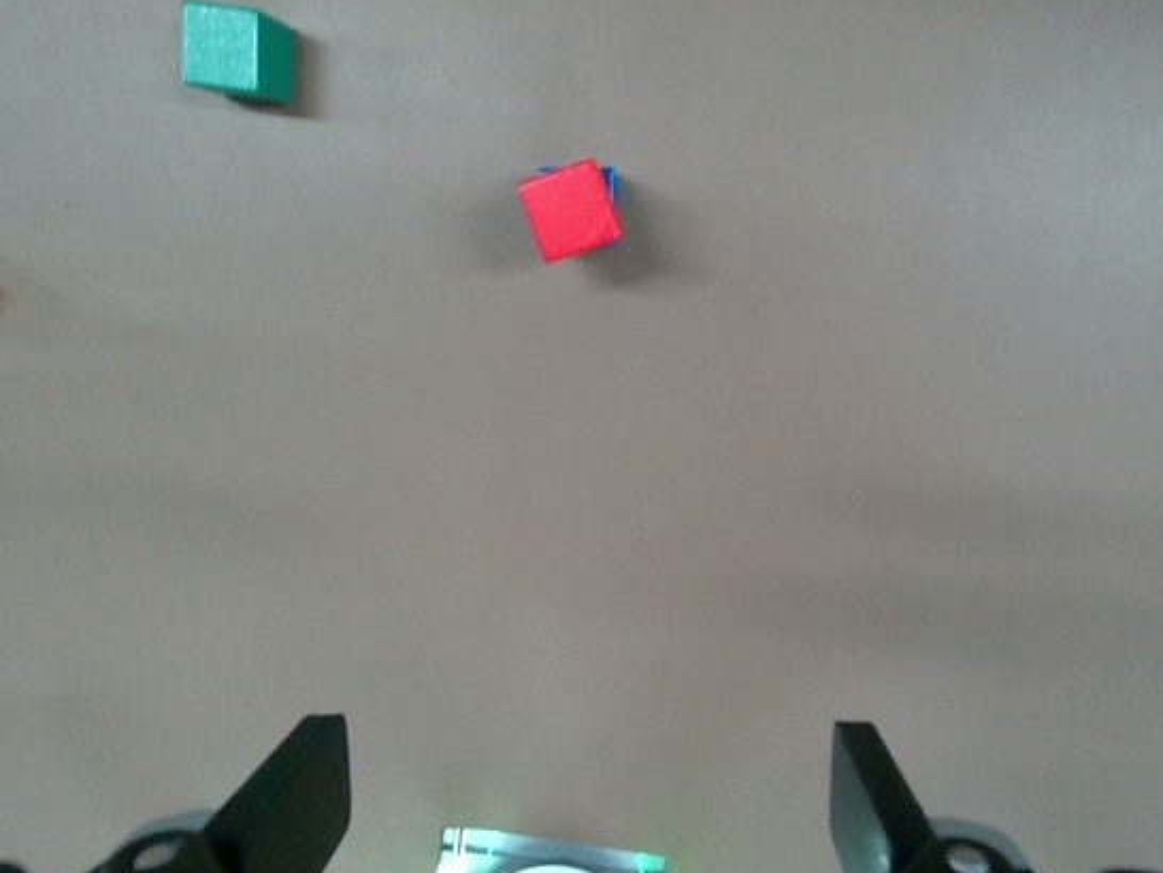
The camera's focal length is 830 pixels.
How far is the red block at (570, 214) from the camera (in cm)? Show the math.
Physical size ≈ 5.0 cm
Endpoints: (556, 169), (583, 252)
Apparent size = sqrt((583 - 556)^2 + (252 - 169)^2) = 87 px
Distance = focal length * physical size / apparent size = 830 * 5.0 / 87 = 47.7 cm
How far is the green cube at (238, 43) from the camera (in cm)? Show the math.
Physical size ≈ 5.2 cm
Endpoints: (231, 95), (244, 9)
Apparent size = sqrt((244 - 231)^2 + (95 - 9)^2) = 87 px
Distance = focal length * physical size / apparent size = 830 * 5.2 / 87 = 49.6 cm
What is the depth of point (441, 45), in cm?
55.9
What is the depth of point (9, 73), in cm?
56.6
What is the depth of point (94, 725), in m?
0.69
